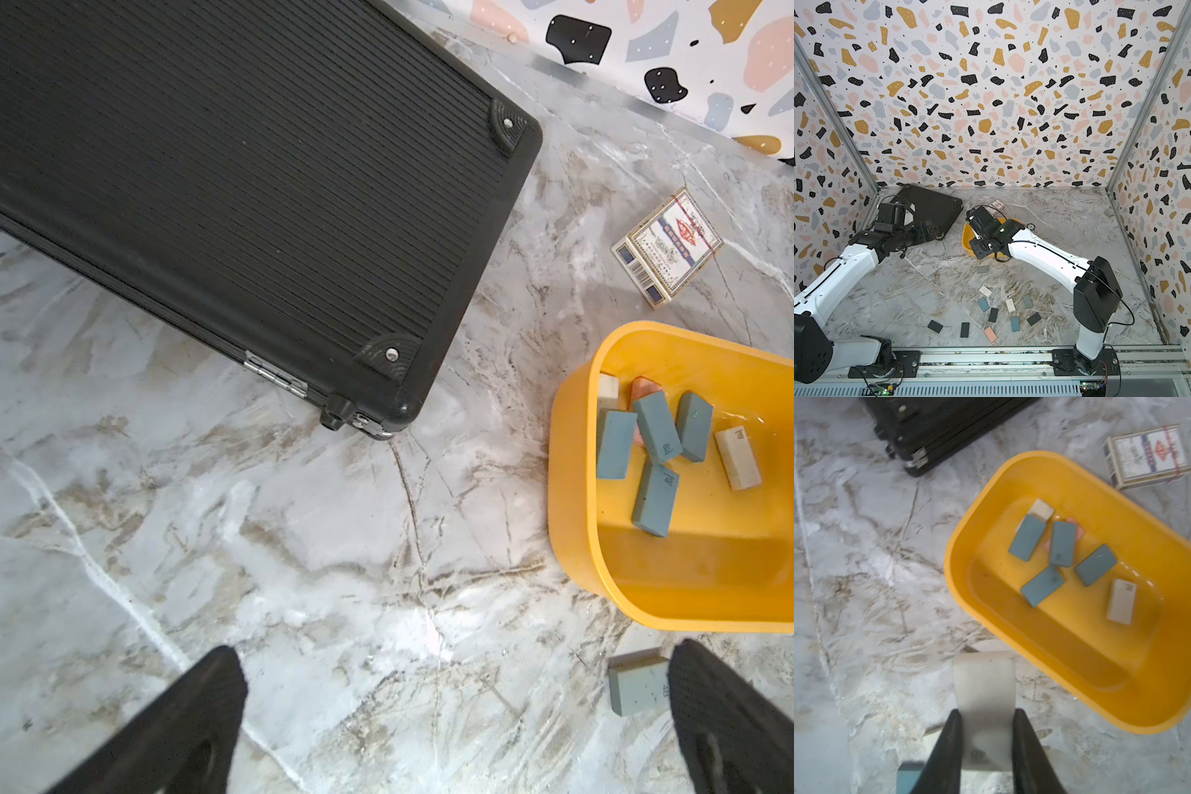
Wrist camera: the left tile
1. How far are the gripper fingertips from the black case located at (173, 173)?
8.8 inches.
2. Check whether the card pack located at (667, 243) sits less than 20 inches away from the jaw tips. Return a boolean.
True
